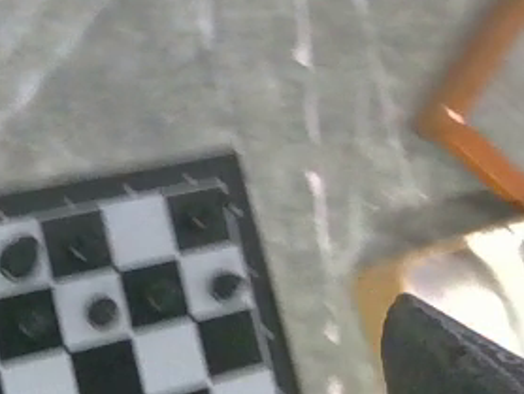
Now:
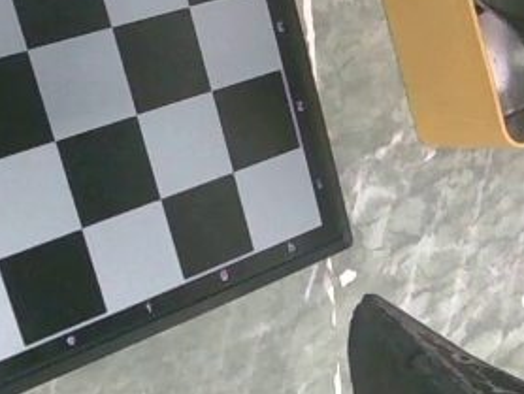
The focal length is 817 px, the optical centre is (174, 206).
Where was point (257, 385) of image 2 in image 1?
out of view
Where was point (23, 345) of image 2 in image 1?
out of view
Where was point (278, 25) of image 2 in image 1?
out of view
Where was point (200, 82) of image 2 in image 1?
out of view
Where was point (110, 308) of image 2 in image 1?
out of view
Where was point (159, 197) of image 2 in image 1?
out of view
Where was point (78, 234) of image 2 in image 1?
out of view
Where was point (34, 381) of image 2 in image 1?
out of view
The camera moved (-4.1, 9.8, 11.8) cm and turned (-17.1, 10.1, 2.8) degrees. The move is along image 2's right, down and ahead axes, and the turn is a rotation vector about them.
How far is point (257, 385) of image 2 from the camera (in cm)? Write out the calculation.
Match in image 1: out of view, so can't triangulate
Depth by eye ≈ 34.0 cm
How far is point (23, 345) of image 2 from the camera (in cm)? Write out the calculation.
Match in image 1: out of view, so can't triangulate
Depth by eye ≈ 27.8 cm
